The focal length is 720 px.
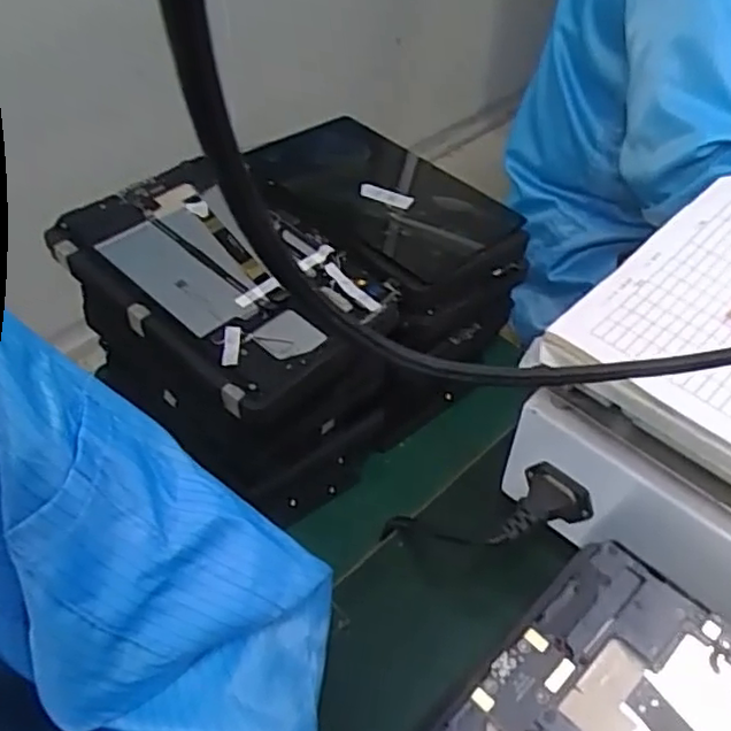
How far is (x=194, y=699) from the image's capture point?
1.009ft

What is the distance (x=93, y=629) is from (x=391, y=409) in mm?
426

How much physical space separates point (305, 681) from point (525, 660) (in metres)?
0.128

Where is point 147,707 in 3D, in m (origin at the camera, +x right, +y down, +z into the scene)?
(-0.093, 0.146, 0.308)

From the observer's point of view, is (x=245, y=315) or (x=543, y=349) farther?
(x=245, y=315)

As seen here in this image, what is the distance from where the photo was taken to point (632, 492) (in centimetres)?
37.1

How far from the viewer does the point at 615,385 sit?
13.32 inches

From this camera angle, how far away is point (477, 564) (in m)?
0.428

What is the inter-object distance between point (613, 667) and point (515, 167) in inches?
30.68

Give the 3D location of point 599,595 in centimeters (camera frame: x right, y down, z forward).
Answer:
(9.1, 9.0, 28.2)

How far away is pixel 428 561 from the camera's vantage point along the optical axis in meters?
0.437

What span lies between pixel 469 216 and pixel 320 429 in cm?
25.3

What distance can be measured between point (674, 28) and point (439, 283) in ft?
0.970

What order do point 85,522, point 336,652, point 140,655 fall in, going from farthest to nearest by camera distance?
point 336,652
point 140,655
point 85,522

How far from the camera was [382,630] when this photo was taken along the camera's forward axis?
40.7cm

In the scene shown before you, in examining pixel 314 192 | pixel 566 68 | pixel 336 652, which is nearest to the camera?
pixel 336 652

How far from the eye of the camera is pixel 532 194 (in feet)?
3.045

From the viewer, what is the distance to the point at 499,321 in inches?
29.03

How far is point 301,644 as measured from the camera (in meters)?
0.357

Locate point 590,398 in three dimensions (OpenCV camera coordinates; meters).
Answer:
(0.113, 0.016, 0.362)

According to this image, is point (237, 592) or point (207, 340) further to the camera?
point (207, 340)

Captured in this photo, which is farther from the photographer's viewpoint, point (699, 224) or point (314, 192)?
point (314, 192)

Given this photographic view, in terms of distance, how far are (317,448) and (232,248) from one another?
187 millimetres
